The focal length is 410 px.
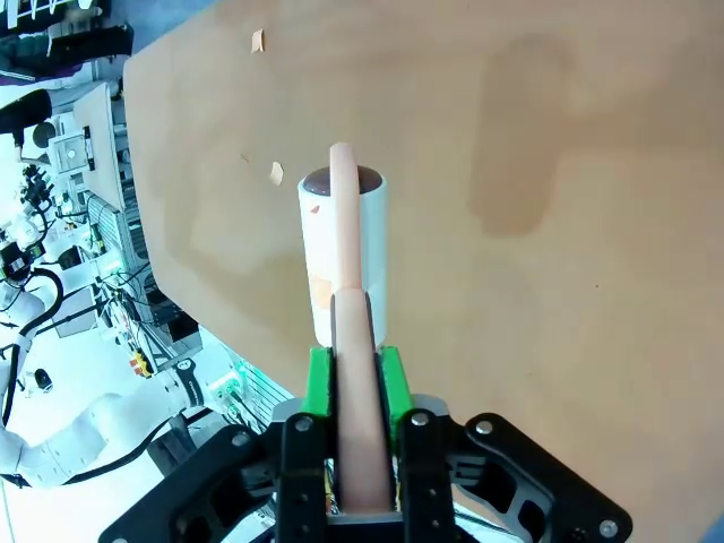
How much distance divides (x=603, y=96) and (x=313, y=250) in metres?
0.200

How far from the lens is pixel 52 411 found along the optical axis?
248.9 centimetres

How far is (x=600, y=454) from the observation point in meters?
0.281

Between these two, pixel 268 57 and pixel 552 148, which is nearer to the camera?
pixel 552 148

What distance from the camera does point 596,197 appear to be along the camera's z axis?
9.18 inches

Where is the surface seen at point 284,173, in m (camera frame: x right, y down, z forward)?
(-0.090, -0.122, 0.454)

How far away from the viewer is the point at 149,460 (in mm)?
2876

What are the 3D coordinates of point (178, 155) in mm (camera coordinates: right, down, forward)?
(-327, -220, 654)

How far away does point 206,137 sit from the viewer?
56.2 cm

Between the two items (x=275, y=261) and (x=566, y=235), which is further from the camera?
(x=275, y=261)

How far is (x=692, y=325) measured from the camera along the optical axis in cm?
20.6

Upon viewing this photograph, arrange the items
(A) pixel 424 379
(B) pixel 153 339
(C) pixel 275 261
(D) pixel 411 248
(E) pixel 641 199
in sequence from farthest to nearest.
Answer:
(B) pixel 153 339 > (C) pixel 275 261 > (A) pixel 424 379 > (D) pixel 411 248 > (E) pixel 641 199

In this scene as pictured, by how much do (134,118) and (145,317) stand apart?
1.358 metres

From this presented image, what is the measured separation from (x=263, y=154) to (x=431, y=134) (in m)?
0.245

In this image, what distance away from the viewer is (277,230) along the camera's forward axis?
50.0cm

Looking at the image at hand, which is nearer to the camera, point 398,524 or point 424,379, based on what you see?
point 398,524

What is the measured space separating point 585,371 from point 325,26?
14.89 inches

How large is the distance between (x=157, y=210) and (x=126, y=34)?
326.8 centimetres

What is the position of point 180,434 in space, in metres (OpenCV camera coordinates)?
(-1.465, 1.239, 2.910)

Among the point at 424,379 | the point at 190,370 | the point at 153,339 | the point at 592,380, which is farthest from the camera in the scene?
the point at 153,339

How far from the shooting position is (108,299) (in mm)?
2220

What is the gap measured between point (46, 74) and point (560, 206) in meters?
4.021

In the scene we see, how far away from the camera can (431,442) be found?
10.6 cm
